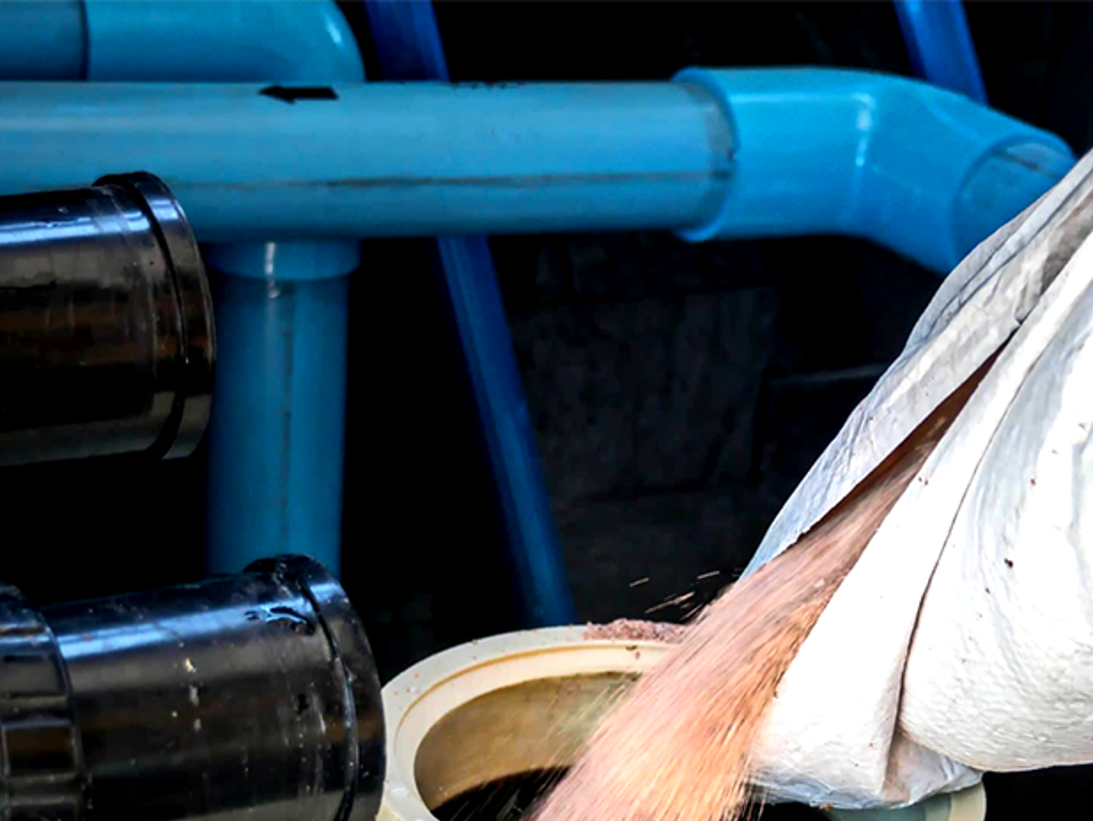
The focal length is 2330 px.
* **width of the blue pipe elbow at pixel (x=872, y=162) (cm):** 6
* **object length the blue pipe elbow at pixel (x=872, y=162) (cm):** 16
